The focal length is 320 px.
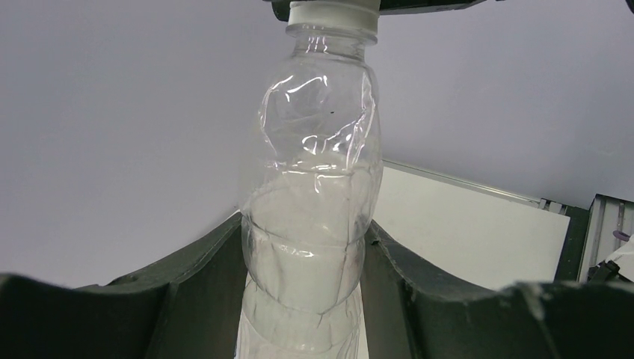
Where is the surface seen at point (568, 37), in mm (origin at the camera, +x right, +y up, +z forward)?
(447, 257, 564)

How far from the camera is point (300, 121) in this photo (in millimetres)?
99

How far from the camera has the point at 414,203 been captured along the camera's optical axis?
0.78m

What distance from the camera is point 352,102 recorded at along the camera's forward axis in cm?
10.1

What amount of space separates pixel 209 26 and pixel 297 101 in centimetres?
68.7

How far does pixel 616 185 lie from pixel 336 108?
819mm

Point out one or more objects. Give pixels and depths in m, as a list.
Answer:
- bottle (318, 187): 0.100 m

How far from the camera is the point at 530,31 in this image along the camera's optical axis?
59.3 centimetres

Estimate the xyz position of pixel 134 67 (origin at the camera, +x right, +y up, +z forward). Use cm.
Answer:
(-33.0, 21.1, 58.4)

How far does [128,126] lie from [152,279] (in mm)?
630

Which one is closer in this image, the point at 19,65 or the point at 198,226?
the point at 19,65

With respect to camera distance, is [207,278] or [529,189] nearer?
[207,278]

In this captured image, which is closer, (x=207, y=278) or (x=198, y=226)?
(x=207, y=278)

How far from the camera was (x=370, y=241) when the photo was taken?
0.11 metres

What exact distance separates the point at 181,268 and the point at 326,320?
56mm

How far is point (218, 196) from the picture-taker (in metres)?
0.83

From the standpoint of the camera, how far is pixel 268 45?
0.81 meters

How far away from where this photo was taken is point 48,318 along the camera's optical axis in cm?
4.1
